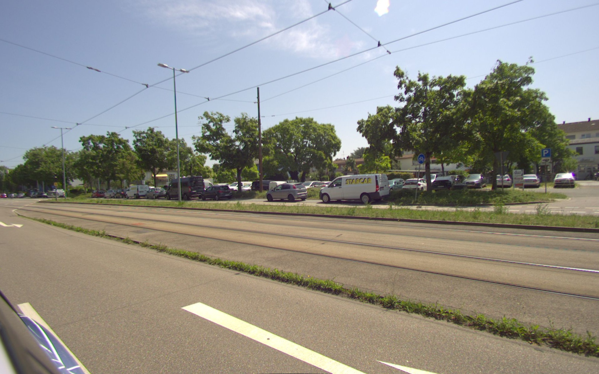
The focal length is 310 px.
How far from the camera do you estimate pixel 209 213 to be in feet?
51.2

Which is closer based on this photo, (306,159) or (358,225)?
(358,225)

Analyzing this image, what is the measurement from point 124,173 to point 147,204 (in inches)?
1364

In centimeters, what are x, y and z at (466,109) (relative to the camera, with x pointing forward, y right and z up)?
(1905, 1049, 455)

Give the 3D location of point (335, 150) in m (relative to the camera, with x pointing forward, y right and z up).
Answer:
(58.72, 7.64, 6.51)

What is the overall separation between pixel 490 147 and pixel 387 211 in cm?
1760

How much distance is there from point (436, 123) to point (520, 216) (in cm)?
1275

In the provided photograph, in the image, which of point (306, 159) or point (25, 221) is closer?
point (25, 221)

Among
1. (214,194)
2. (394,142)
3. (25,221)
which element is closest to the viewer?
(25,221)

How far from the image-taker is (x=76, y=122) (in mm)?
19957

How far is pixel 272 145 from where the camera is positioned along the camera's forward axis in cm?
3384

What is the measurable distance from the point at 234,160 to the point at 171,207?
12.5 metres

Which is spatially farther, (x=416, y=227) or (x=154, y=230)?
(x=154, y=230)

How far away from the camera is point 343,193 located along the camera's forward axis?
21.5 meters

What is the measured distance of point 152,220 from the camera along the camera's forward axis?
534 inches

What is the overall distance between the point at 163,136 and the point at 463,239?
151 feet

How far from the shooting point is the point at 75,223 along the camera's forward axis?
13.6m

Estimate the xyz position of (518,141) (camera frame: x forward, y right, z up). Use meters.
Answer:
(23.01, 16.54, 3.18)

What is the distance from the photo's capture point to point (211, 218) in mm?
13293

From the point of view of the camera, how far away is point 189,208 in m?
19.6

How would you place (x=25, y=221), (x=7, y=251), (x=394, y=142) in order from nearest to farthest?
1. (x=7, y=251)
2. (x=25, y=221)
3. (x=394, y=142)

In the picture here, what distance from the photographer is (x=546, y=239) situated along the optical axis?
6698mm

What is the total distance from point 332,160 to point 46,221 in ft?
162
